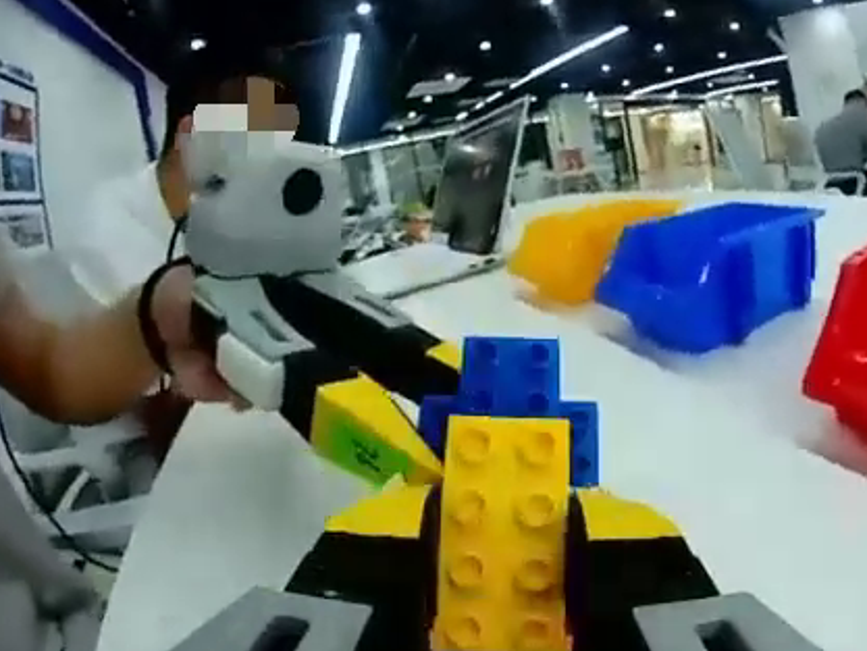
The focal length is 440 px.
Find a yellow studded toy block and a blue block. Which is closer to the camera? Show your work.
Yellow studded toy block: at (506, 464), depth ≈ 10.3 cm
Blue block: at (512, 375), depth ≈ 13.6 cm
Comparison: 10.3 < 13.6
Closer to the camera: yellow studded toy block
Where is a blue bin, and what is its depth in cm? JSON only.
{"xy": [705, 288], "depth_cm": 26.3}
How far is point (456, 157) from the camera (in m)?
0.877
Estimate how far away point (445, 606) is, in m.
0.084
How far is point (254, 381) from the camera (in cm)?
13.6
